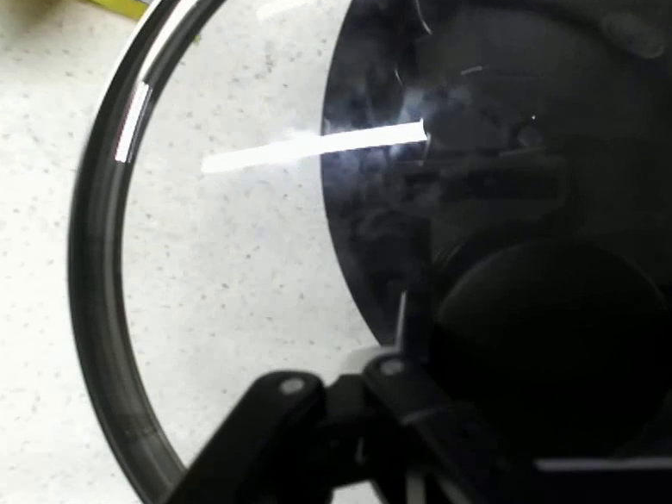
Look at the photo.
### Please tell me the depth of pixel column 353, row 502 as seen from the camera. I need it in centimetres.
35.8 cm

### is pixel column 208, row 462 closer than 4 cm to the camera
no

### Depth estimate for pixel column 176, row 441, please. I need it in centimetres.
35.8 cm

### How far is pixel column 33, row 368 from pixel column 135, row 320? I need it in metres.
0.062 m

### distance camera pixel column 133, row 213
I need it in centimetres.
32.8 cm

